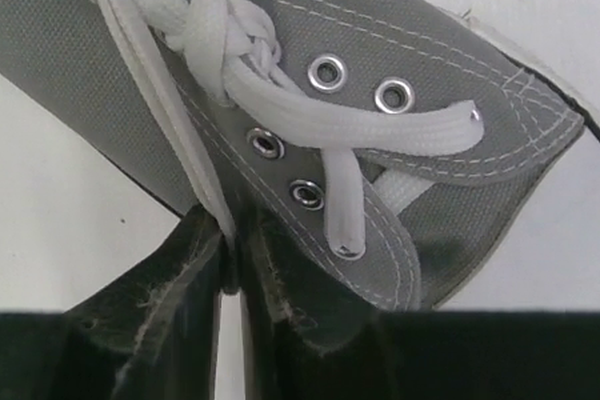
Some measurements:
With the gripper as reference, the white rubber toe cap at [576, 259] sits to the right.
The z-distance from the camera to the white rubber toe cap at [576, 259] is 0.177 metres.
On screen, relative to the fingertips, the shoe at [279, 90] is higher.
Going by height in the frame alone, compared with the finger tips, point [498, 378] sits lower.
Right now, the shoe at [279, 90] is 0.049 metres from the gripper tips.
